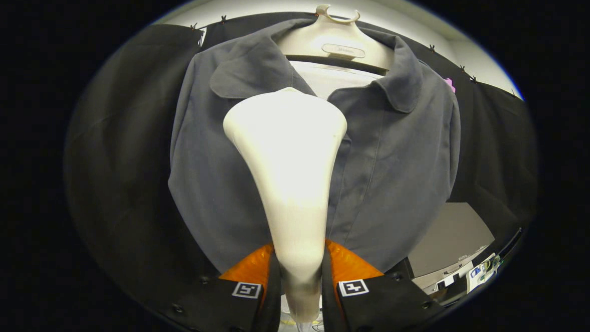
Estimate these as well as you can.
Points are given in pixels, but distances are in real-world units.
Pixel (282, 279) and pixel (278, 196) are 81 mm apart.
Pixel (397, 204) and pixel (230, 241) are 259 mm apart.
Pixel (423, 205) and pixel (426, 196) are 19 mm apart.
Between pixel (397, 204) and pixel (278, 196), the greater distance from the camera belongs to pixel (397, 204).
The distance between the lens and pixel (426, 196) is 186 mm.
